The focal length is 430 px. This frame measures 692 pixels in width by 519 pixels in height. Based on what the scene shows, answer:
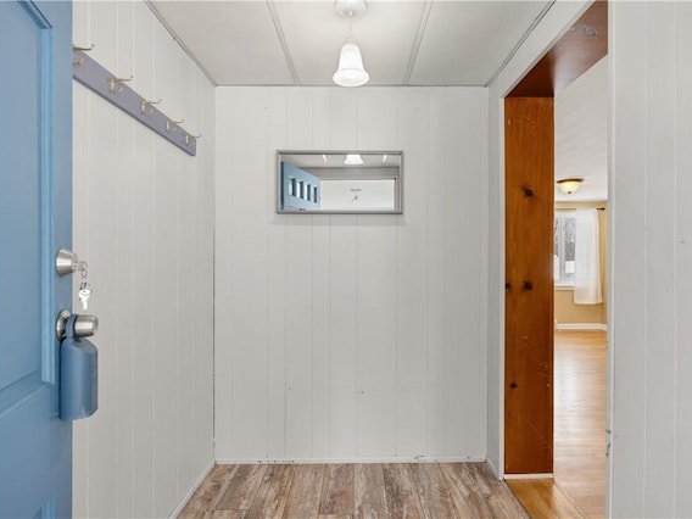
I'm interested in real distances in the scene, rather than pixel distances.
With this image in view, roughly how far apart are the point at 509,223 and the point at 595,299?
5.98 metres

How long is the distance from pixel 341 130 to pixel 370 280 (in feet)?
3.08

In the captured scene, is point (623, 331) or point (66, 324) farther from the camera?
point (623, 331)

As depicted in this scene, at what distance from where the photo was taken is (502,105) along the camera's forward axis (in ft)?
7.82

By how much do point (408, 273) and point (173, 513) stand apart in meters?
1.72

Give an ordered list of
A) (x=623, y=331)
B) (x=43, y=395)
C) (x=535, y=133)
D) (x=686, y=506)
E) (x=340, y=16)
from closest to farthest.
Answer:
(x=43, y=395), (x=686, y=506), (x=623, y=331), (x=340, y=16), (x=535, y=133)

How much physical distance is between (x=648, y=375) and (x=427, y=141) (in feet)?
5.99

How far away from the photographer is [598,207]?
725 cm

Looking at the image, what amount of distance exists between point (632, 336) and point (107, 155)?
178 centimetres

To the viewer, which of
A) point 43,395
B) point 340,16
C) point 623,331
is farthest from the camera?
point 340,16

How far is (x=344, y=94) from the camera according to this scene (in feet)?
8.63

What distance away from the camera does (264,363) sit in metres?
2.64

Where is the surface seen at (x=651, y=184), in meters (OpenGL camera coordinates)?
(0.84, 0.21, -1.14)

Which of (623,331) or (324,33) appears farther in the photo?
(324,33)

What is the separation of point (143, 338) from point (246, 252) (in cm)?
99

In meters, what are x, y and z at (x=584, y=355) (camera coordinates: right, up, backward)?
(3.06, -1.23, -5.39)

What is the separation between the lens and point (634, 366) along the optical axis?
1.22m

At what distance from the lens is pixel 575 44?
171 cm

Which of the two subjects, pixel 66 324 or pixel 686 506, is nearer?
pixel 66 324

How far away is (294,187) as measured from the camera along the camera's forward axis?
2645 millimetres

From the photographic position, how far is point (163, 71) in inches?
76.9

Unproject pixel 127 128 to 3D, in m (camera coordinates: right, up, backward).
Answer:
(-0.81, 0.49, -1.63)

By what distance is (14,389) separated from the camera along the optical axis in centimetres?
69
